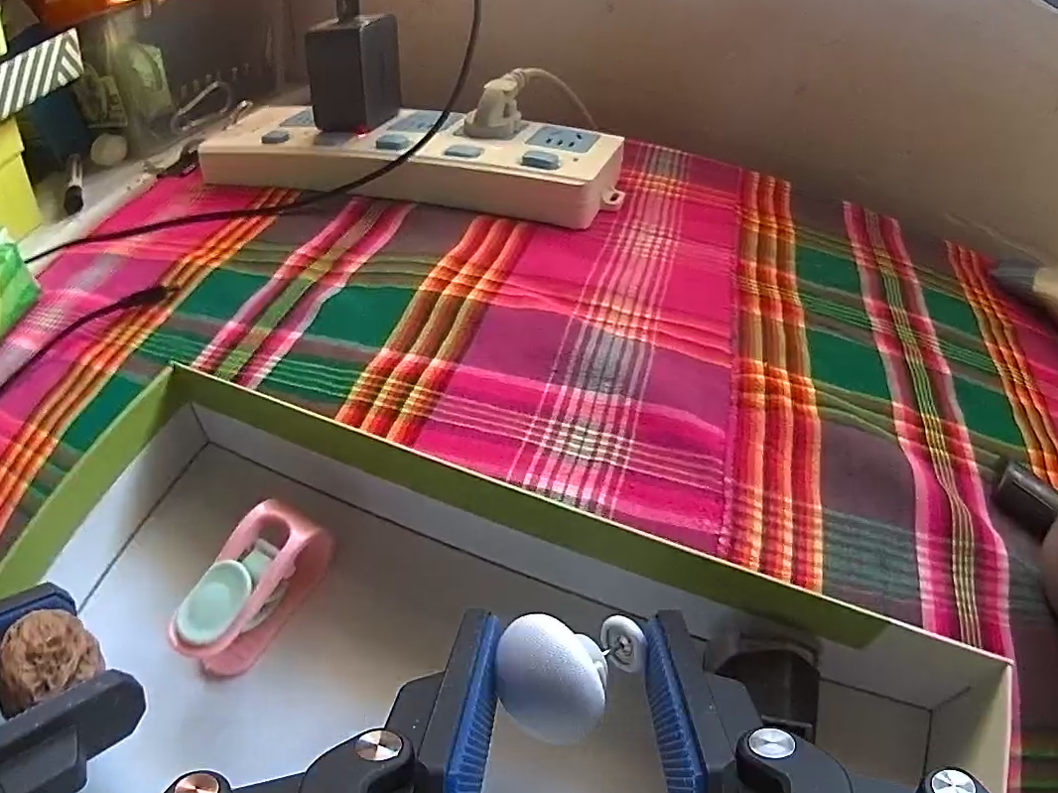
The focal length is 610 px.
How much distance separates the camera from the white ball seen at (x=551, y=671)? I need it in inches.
It's about 4 inches away.
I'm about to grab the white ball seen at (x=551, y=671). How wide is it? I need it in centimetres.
Somewhere near 2 centimetres.
